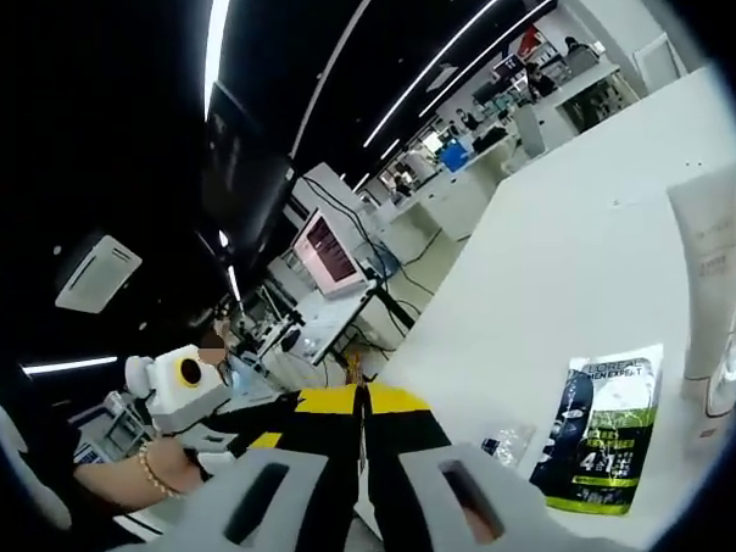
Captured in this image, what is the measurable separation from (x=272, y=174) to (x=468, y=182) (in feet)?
7.697

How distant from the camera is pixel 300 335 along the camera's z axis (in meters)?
0.836

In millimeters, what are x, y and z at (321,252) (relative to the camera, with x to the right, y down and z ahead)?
(-139, -69, 755)

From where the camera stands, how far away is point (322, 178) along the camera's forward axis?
4.827 m

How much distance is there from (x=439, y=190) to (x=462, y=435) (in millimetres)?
2766

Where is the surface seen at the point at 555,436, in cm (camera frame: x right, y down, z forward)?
(18.3, 15.7, 16.3)

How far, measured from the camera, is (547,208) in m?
0.503

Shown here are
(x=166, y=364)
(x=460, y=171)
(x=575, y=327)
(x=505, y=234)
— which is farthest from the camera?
(x=460, y=171)

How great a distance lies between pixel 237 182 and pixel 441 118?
5.957 m

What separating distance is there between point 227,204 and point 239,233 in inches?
4.71

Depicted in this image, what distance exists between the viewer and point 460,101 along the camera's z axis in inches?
182.73

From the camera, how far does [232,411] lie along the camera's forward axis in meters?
0.179

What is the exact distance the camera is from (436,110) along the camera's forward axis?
4.985 meters

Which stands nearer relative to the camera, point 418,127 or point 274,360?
point 274,360

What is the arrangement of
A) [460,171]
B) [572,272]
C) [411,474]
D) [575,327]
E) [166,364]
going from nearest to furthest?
[411,474] → [166,364] → [575,327] → [572,272] → [460,171]

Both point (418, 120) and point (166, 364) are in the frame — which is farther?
point (418, 120)

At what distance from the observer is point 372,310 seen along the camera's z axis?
2.203 m

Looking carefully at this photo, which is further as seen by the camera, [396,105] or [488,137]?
[396,105]

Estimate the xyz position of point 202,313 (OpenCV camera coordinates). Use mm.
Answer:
(-3031, 708, 4018)

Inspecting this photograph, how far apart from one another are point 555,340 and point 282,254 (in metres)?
5.934

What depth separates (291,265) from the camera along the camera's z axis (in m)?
5.623

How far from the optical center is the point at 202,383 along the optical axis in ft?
0.577

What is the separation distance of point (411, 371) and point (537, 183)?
0.683 metres
